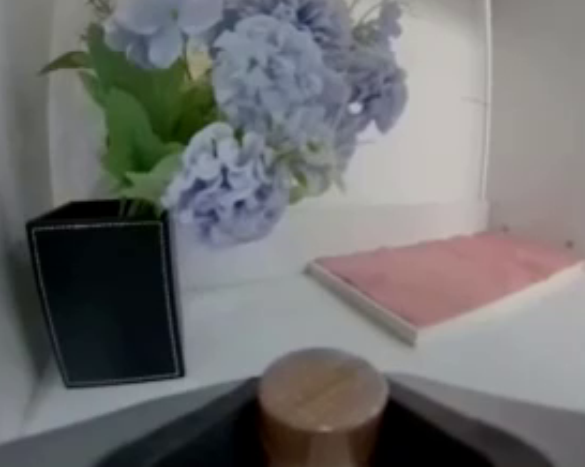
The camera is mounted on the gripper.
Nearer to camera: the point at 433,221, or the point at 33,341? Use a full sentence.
Checking the point at 433,221 against the point at 33,341, the one with less depth is the point at 33,341.
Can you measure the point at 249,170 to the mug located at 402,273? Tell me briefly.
I can't find the mug in this picture.
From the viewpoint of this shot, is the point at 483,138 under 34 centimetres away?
No
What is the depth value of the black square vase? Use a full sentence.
The image puts the black square vase at a depth of 19.2 centimetres.
